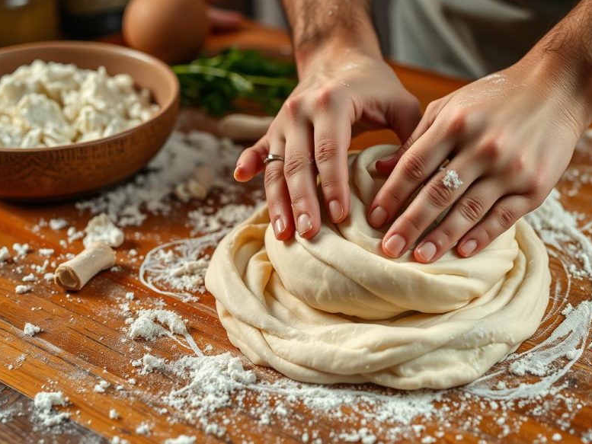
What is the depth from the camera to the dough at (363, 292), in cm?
64.6
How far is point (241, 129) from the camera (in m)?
0.912
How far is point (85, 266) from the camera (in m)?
0.710
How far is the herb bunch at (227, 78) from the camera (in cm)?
98.9
